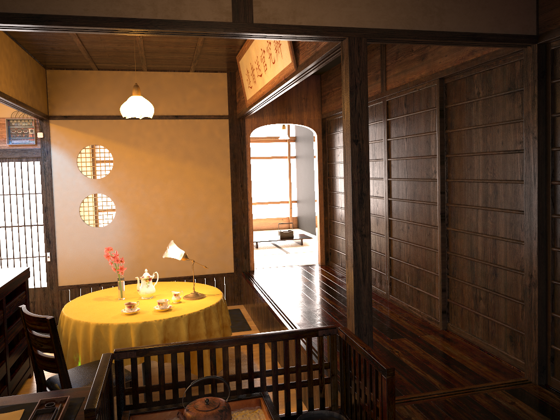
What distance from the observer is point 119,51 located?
5030 millimetres

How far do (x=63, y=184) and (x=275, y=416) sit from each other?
4739 mm

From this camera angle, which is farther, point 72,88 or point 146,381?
point 72,88

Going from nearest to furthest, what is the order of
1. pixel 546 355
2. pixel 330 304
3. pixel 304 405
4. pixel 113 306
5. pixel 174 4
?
pixel 174 4 < pixel 546 355 < pixel 304 405 < pixel 113 306 < pixel 330 304

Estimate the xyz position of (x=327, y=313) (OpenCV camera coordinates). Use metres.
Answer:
(0.43, 1.08, 4.43)

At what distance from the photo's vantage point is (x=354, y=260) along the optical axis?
101 inches

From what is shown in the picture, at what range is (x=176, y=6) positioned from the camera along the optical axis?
2.31 m

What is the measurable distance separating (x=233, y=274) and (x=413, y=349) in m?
3.27

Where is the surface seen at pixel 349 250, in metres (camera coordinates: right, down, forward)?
(0.38, 0.30, 2.61)

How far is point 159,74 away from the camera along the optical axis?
604 cm

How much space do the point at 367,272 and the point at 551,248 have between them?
1132 mm

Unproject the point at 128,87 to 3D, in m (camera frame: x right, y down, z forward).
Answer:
(-1.86, -1.34, 5.96)

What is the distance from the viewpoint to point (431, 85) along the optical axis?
390 cm

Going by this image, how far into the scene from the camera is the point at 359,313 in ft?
8.51

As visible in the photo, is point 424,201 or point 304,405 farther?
point 424,201

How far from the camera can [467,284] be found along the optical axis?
3.62 meters

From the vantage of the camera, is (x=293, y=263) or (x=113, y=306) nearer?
(x=113, y=306)

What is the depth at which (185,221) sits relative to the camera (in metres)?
6.20

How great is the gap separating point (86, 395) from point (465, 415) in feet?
6.25

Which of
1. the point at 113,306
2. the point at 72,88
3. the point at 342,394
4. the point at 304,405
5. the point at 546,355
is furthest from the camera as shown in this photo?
the point at 72,88

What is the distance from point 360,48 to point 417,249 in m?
2.27

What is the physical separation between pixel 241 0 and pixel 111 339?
2.50m

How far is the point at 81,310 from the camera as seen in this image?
3.86 metres
